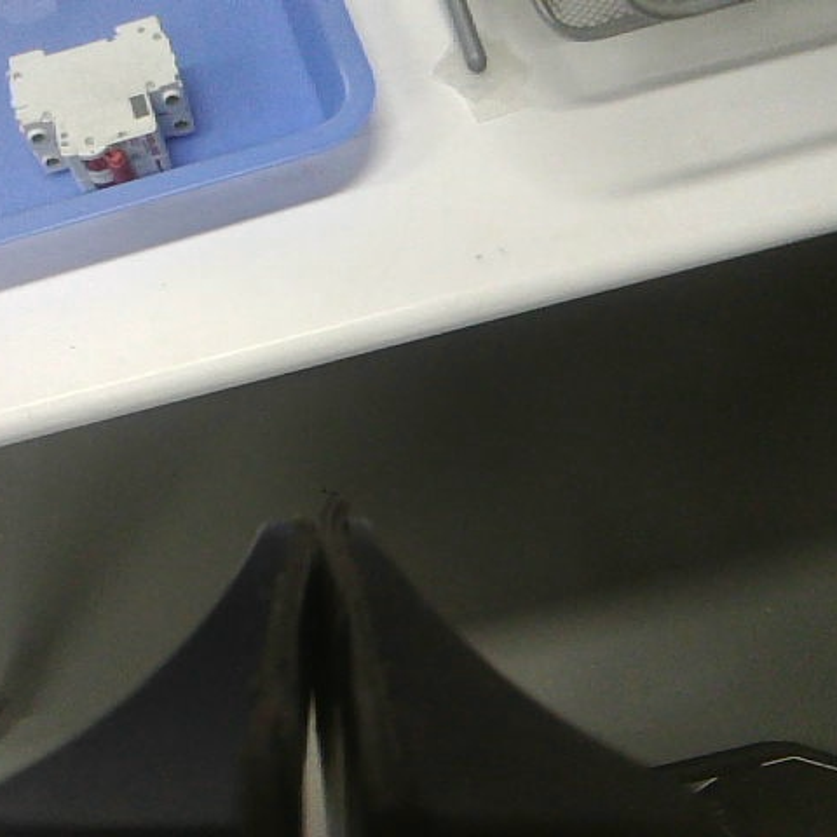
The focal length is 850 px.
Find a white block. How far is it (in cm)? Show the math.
Position in the image: (98, 117)
Endpoints: (23, 133), (182, 85)
Size in pixels = sqrt((182 - 23)^2 + (133 - 85)^2) = 166 px
Real size: about 7.4 cm
Depth = focal length * real size / size in pixels = 850 * 7.4 / 166 = 37.9 cm
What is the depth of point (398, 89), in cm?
42.5
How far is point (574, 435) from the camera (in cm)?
117.1
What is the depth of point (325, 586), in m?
0.109
